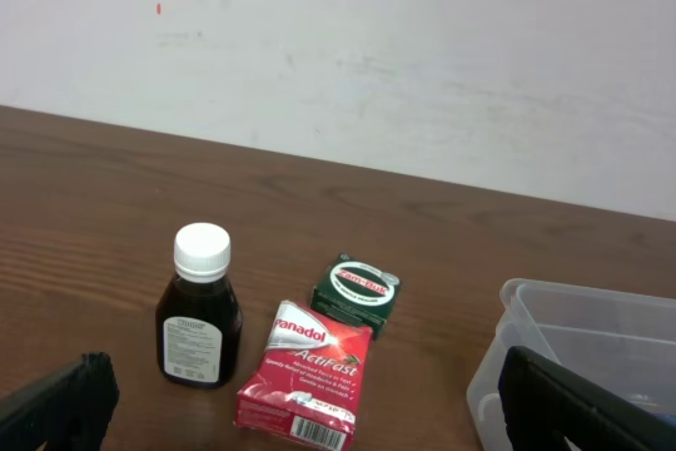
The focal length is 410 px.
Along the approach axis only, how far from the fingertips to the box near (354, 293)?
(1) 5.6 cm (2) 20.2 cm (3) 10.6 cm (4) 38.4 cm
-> 2
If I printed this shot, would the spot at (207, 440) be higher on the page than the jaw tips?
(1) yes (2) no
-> 2
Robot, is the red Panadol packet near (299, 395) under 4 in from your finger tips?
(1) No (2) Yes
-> 1
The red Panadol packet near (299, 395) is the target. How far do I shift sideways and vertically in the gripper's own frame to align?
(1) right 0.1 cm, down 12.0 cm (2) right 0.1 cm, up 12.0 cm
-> 1
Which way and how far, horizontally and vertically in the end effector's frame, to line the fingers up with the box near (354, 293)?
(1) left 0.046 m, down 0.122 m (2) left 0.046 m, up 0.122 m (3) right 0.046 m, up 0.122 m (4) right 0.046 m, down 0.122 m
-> 4
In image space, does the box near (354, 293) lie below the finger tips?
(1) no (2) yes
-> 1
